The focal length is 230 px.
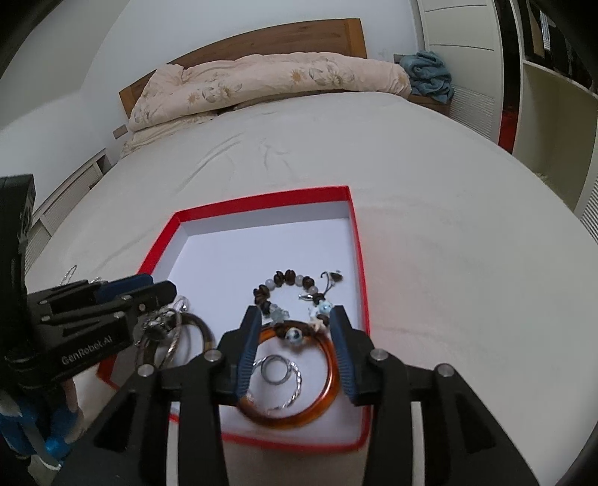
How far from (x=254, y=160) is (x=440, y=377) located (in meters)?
0.429

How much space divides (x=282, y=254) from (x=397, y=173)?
21.1 cm

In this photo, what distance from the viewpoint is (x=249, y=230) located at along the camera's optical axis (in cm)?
24.5

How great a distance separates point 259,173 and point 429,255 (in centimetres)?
28.4

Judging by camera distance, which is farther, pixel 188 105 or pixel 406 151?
pixel 188 105

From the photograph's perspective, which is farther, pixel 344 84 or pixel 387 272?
pixel 344 84

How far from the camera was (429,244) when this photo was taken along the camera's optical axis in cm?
19.3

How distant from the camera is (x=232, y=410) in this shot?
0.122 metres

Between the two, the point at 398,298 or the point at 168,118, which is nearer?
the point at 398,298

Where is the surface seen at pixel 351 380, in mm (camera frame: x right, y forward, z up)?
(20, 73, -47)

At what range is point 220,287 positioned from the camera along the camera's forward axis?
0.199 meters

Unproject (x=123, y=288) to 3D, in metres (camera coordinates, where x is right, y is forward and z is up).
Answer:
(-0.141, 0.148, -0.030)

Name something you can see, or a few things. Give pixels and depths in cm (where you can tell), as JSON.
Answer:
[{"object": "box", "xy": [262, 200], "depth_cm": 22.5}, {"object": "amber bangle", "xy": [329, 358]}, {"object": "beaded bracelet", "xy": [282, 279]}]

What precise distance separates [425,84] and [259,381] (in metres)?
1.606

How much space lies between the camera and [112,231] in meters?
0.349

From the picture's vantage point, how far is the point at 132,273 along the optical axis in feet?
0.807

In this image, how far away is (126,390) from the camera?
5.2 centimetres

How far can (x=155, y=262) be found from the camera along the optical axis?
211mm
